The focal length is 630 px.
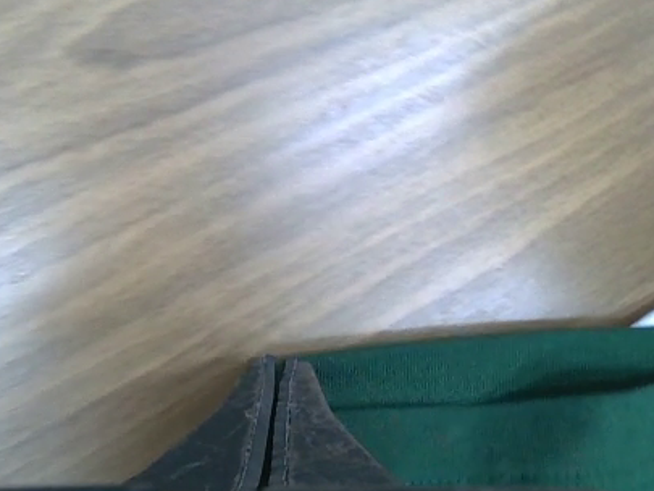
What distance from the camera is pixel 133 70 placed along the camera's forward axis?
14.0 centimetres

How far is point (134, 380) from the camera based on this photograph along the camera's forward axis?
14.3 cm

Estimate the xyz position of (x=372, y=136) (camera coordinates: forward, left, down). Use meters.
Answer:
(0.158, -0.011, -0.026)

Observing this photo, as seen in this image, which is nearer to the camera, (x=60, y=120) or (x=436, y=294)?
(x=60, y=120)

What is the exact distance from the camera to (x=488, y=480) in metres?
0.162

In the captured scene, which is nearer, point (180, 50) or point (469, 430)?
point (180, 50)

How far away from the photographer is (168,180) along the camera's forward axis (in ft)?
0.471

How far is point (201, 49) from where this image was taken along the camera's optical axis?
144 mm

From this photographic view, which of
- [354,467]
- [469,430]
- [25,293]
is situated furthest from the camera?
[469,430]

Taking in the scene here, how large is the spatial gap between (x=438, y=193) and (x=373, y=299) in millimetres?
32

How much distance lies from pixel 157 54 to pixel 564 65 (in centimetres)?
10.6

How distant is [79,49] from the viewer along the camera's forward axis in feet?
0.447

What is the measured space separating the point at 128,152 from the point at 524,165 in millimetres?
101

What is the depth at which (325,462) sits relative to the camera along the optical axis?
0.082 m

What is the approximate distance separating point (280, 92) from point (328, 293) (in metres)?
0.049

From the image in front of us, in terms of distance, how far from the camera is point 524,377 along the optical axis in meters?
0.169

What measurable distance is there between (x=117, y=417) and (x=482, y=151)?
0.113 m

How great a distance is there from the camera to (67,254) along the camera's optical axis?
0.138 m

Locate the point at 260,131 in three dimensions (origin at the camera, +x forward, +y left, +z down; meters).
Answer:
(0.150, 0.016, -0.026)

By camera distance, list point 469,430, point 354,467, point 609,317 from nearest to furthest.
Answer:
point 354,467 < point 469,430 < point 609,317

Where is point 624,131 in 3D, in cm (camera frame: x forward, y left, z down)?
(18.2, -8.3, -3.1)

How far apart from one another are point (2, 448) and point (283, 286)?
7.4 centimetres

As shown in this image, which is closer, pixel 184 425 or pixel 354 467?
pixel 354 467
